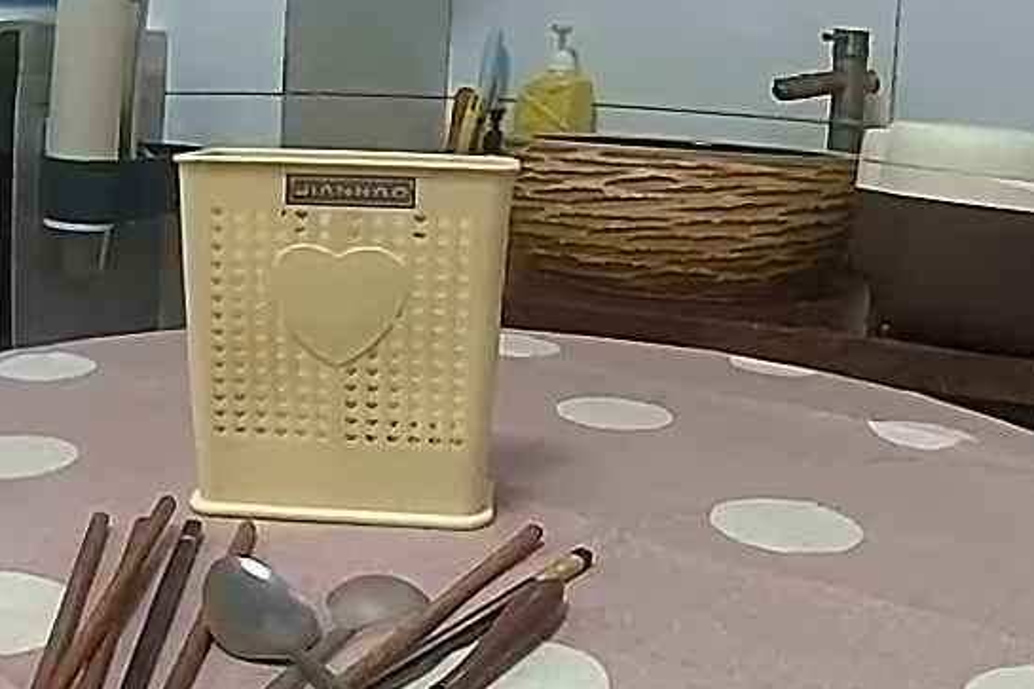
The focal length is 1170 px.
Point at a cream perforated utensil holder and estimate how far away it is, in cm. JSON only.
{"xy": [338, 272], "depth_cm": 47.3}
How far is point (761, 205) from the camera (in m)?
1.067
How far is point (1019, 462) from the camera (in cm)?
63.6
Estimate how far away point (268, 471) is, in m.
0.496
